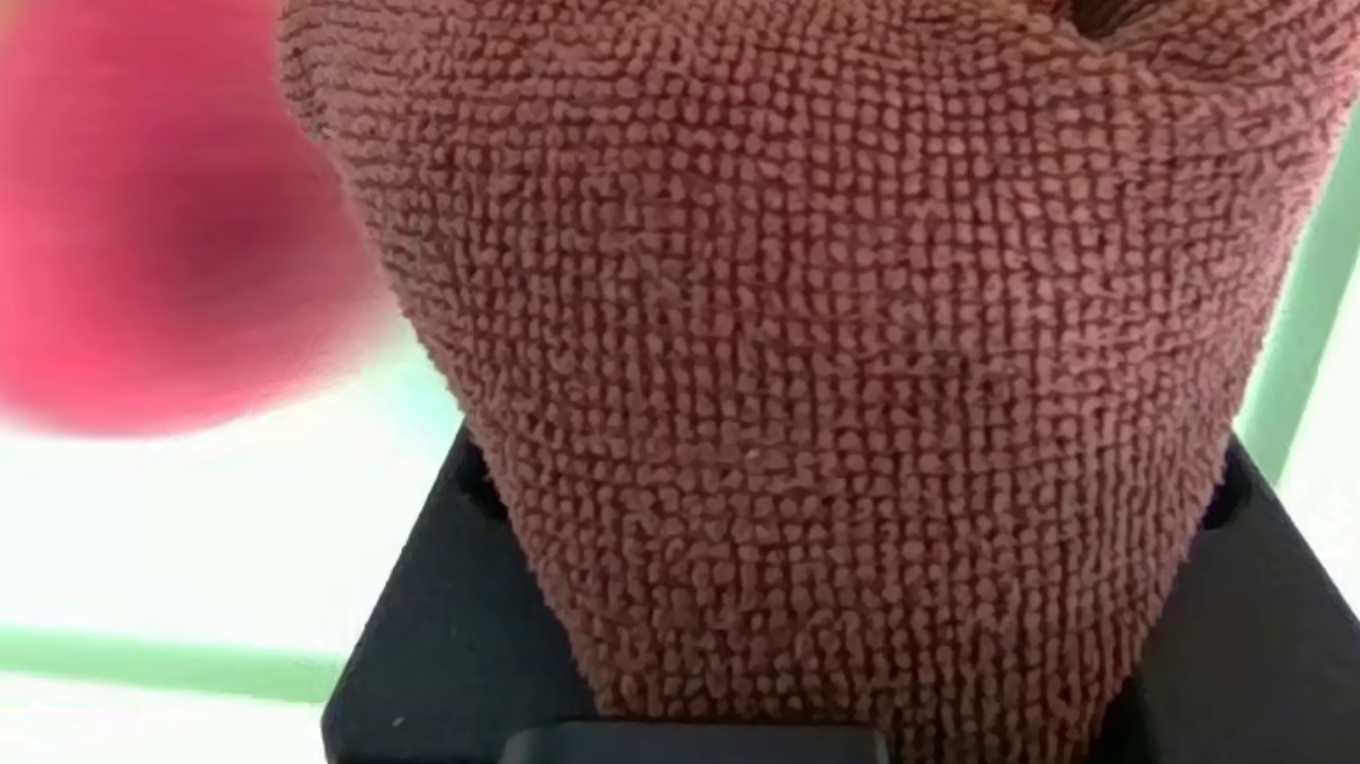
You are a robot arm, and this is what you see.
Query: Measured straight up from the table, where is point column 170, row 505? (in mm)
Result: roughly 0 millimeters
